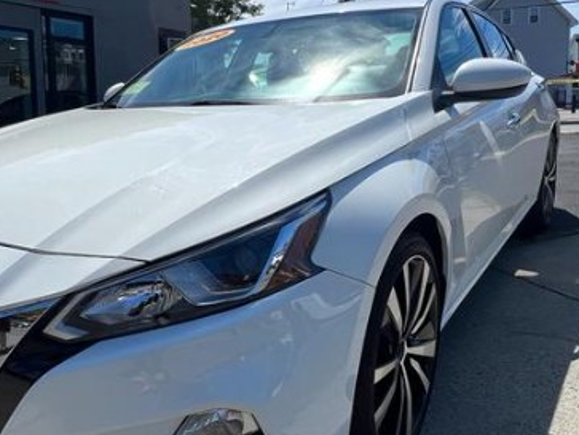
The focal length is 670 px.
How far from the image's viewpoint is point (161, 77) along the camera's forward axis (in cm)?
322

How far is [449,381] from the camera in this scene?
2769 millimetres

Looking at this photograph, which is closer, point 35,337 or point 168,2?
point 35,337

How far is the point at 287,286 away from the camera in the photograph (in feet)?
5.06

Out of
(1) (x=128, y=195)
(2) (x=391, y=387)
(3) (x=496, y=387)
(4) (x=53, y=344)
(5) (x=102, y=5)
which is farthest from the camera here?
(5) (x=102, y=5)

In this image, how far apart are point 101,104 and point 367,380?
2144 millimetres

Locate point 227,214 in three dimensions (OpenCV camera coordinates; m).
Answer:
(-0.15, -0.01, 1.55)

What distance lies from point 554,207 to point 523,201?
219 cm

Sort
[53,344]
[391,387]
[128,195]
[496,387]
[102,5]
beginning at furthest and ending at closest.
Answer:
[102,5] → [496,387] → [391,387] → [128,195] → [53,344]

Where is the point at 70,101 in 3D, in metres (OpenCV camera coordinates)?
(-4.91, -2.61, 14.24)

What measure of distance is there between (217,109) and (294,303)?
1.17m

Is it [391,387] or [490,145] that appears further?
[490,145]

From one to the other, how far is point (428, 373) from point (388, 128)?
0.81m

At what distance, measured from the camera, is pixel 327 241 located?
5.46ft

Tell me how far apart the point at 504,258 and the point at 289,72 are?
2353mm

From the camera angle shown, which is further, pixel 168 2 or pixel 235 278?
pixel 168 2

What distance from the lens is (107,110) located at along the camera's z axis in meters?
2.93

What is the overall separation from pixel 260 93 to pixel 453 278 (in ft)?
3.33

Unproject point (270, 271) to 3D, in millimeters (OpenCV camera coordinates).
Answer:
(-53, 120, 1527)

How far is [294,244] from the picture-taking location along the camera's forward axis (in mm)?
1591

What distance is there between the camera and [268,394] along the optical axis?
1473 mm

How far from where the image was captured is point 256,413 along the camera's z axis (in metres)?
1.46

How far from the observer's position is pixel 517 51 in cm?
532
